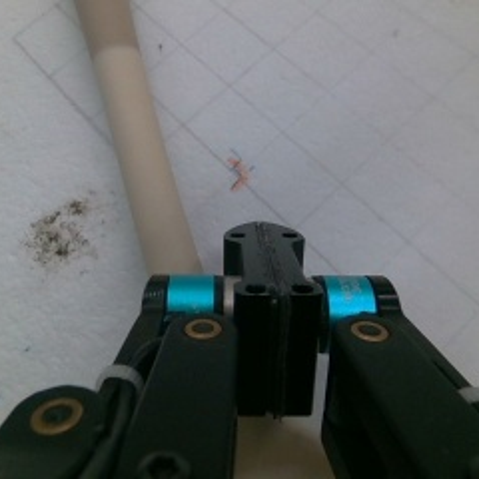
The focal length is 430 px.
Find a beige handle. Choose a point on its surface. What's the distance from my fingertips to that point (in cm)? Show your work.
Where the fingertips would meet: pixel (254, 268), depth ≈ 11.4 cm
Beige handle: pixel (166, 240), depth ≈ 10.5 cm
Forward = object depth − fingertip depth = 10.5 − 11.4 = -0.9 cm
Right of the fingertips ≈ -2.2 cm
Down from the fingertips ≈ -0.7 cm
Straight-line distance = √(forward² + right² + down²) = √((-0.9)² + (-2.2)² + (-0.7)²) = 2.5 cm
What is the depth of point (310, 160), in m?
0.129
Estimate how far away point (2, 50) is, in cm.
15.4
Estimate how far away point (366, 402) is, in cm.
5.8
